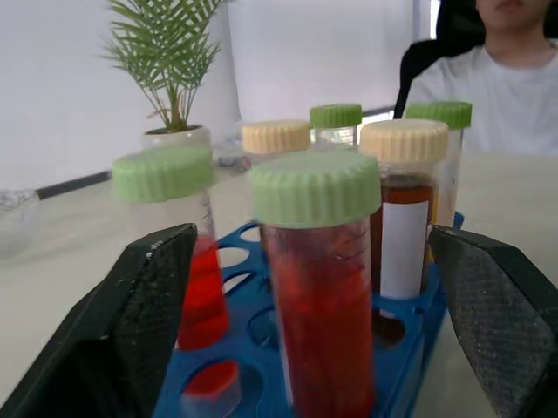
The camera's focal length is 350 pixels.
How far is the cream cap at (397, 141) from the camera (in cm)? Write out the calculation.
True size ≈ 3.4 cm
Opposite edges: (360, 141), (447, 141)
Size in the image = 447 - 360 = 87 px
Distance from the camera = focal length * true size / size in the image = 350 * 3.4 / 87 = 13.7 cm
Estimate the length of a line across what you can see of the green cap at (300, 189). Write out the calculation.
True size ≈ 3.2 cm
Opposite edges: (253, 193), (379, 185)
Size in the image = sqrt((379 - 253)^2 + (193 - 185)^2) = 126 px
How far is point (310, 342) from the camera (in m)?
0.099
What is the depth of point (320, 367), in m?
0.100
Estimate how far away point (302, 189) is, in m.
0.079
